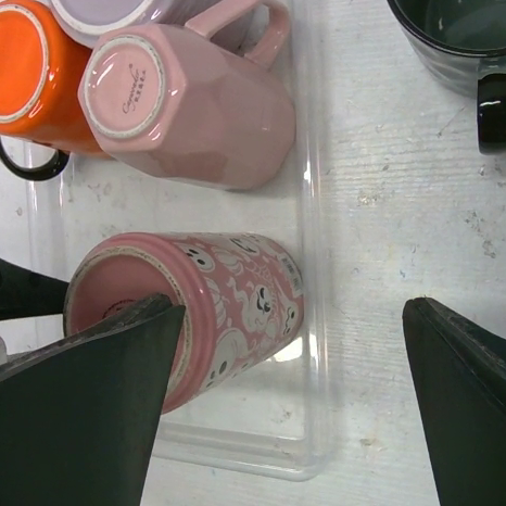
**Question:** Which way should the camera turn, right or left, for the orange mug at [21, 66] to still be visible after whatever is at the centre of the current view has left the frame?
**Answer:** left

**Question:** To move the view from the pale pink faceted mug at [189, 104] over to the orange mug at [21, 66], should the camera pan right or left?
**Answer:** left

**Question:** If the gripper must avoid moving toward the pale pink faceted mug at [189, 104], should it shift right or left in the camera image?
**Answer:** right

